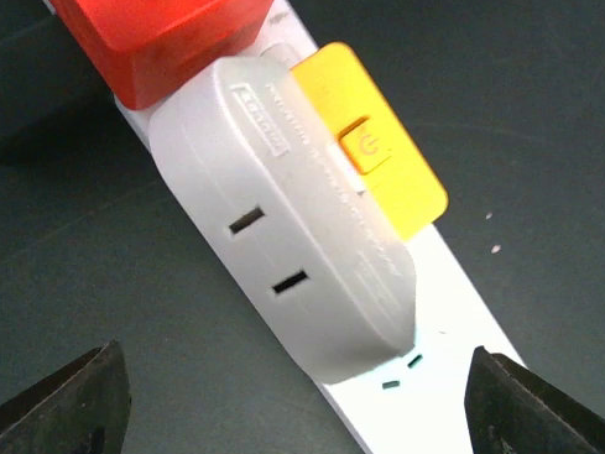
the white plug near (295, 243) distance to camera: 83mm.
pixel (19, 115) distance to camera: 171mm.
pixel (98, 448) distance to camera: 83mm.
